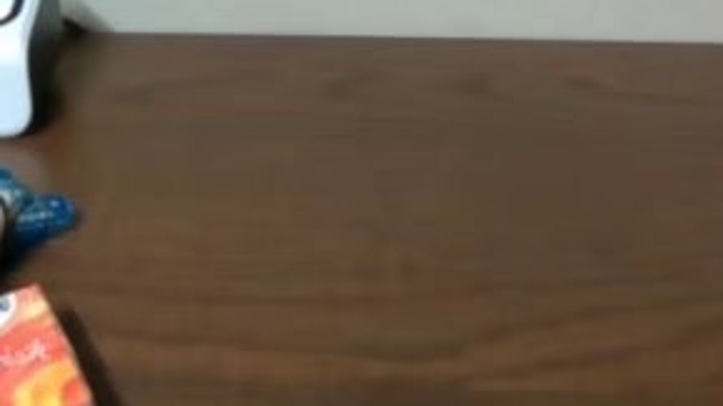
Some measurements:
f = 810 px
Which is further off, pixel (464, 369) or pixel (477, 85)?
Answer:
I think pixel (477, 85).
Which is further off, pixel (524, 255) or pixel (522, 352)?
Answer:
I think pixel (524, 255).
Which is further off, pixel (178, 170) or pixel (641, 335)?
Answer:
I think pixel (178, 170).
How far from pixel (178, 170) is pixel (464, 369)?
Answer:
Roughly 201 mm in a straight line.
